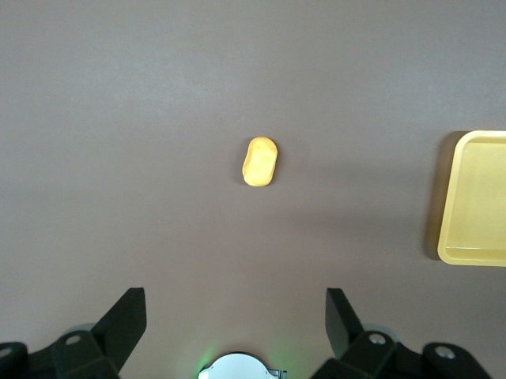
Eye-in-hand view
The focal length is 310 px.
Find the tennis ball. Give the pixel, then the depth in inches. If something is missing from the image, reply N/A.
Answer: N/A
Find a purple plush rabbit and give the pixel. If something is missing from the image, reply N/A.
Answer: N/A
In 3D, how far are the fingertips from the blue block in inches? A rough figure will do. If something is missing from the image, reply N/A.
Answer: N/A
